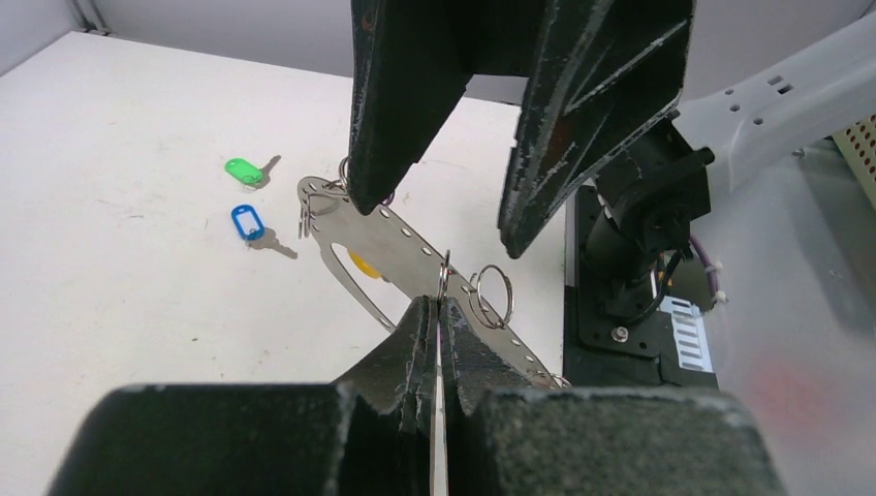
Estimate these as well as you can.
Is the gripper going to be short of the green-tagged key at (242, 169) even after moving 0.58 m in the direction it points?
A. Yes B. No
B
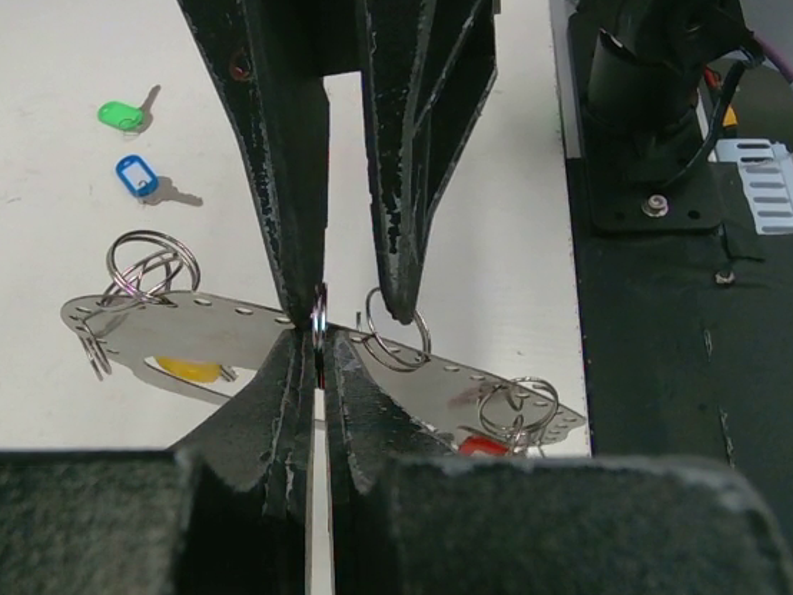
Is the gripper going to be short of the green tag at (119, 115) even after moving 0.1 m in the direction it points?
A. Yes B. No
A
